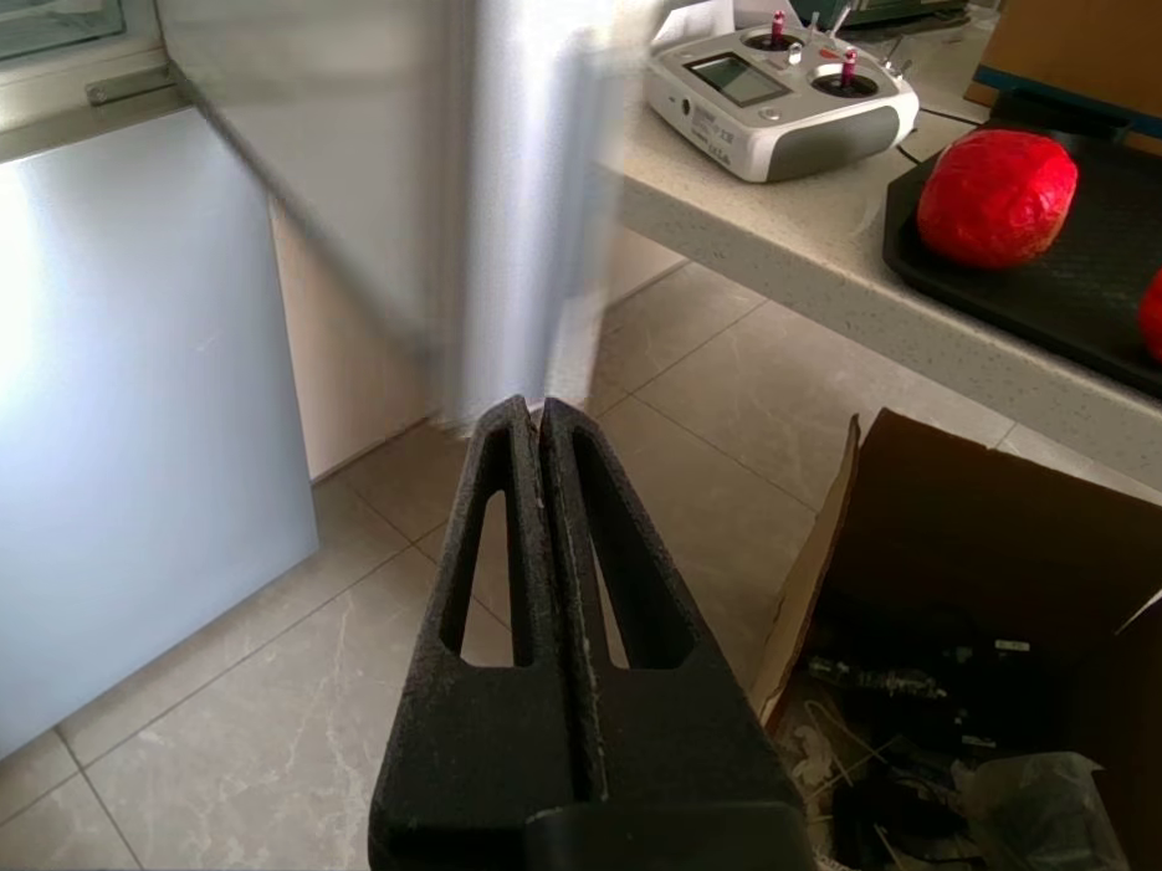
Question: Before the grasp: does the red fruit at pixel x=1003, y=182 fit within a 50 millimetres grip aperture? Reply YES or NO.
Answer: NO

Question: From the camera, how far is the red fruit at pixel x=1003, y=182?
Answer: roughly 46 centimetres

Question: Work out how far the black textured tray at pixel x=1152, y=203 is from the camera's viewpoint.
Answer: roughly 58 centimetres

